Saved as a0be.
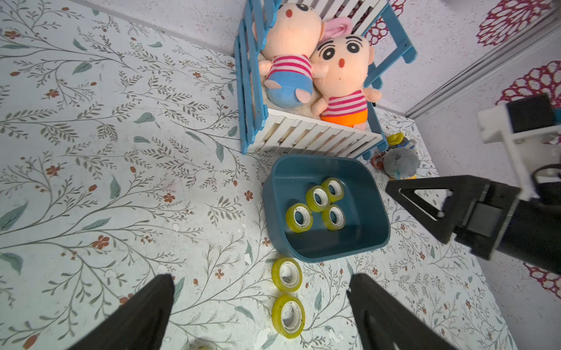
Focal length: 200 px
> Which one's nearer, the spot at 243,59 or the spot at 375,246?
The spot at 375,246
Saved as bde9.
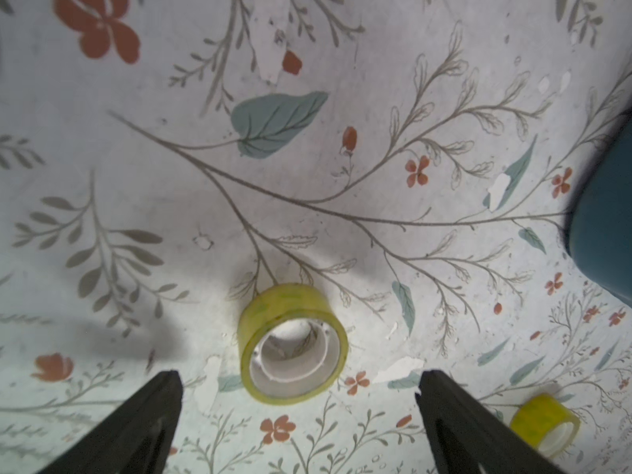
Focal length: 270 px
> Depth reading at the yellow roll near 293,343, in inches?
Approx. 4.7 inches
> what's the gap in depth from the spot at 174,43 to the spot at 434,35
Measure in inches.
Approx. 0.9 inches
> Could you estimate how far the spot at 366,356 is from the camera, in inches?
Approx. 5.4 inches
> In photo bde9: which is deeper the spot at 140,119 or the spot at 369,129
The spot at 369,129
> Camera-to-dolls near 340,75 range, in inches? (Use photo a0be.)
Approx. 14.7 inches
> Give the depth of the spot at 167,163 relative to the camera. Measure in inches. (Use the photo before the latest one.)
Approx. 12.1 inches
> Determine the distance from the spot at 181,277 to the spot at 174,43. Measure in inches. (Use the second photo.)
Approx. 2.6 inches
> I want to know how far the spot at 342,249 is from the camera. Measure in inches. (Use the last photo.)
Approx. 4.4 inches
